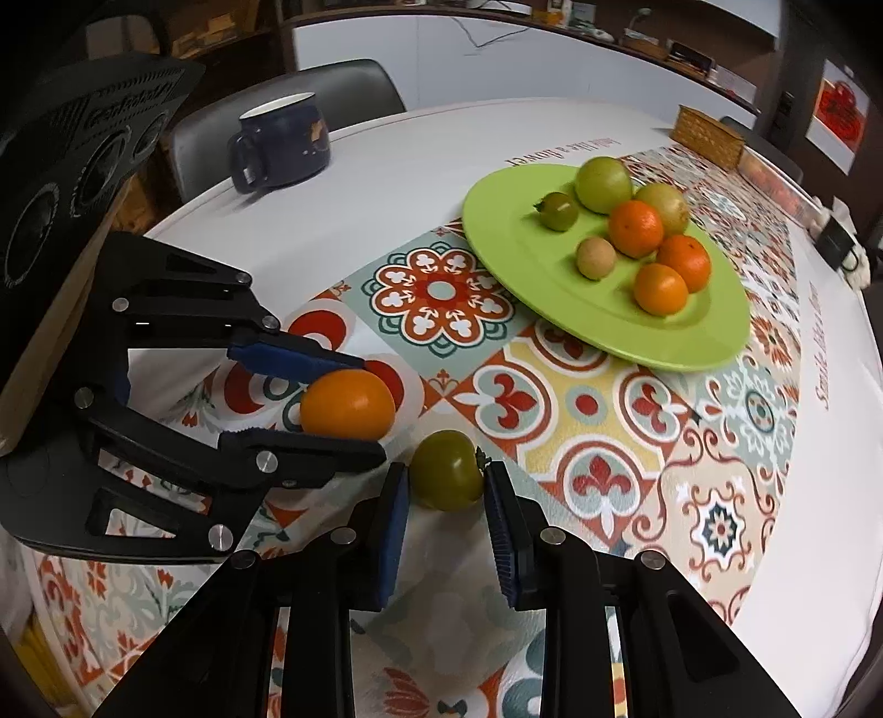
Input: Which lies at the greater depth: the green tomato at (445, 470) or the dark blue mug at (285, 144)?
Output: That would be the dark blue mug.
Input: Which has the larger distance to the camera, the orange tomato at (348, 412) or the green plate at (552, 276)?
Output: That would be the green plate.
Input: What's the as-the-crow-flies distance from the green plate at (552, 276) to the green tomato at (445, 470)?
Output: approx 0.13 metres
